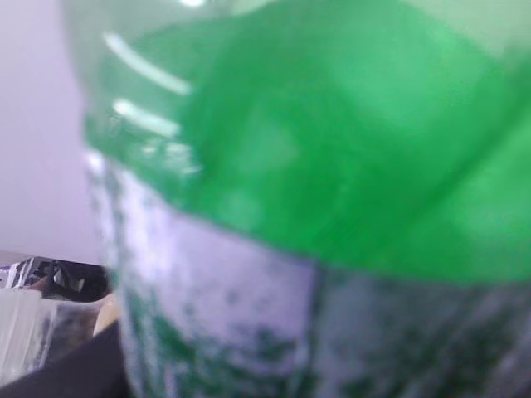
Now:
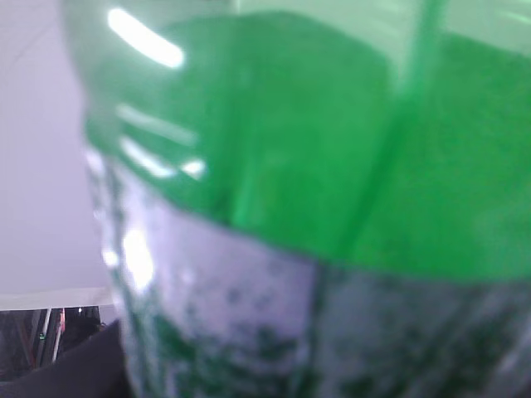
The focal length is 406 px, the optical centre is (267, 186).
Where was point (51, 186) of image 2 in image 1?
out of view
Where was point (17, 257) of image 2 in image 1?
out of view
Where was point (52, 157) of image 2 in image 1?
out of view
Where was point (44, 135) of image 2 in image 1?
out of view
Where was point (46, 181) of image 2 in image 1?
out of view
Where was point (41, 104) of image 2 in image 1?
out of view
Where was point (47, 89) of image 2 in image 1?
out of view
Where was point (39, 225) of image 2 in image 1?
out of view
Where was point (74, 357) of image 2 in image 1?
on the gripper
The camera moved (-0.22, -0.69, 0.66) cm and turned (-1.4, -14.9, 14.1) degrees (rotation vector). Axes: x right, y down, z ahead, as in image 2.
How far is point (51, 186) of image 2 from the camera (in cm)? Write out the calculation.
In image 1: out of view, so can't triangulate
Depth by eye ≈ 46.4 cm
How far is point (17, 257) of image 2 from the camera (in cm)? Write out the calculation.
In image 1: out of view, so can't triangulate
Depth by eye ≈ 52.3 cm
